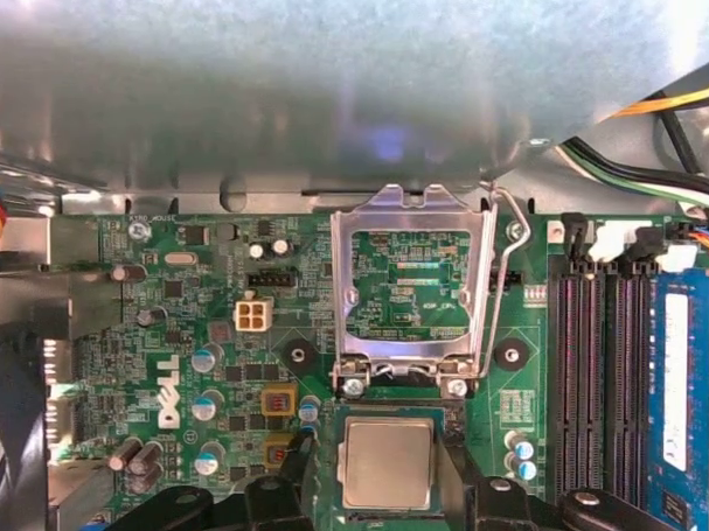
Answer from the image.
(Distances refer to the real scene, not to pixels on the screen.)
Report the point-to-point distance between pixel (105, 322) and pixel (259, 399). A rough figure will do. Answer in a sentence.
They're about 0.06 m apart.
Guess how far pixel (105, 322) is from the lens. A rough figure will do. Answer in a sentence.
That's 0.15 m.
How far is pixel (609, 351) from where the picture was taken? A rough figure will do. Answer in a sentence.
It's roughly 0.16 m from the lens.
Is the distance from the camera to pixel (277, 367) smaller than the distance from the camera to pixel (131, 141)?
no
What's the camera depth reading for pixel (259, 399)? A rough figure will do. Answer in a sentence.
Pixel (259, 399) sits about 0.16 m away.
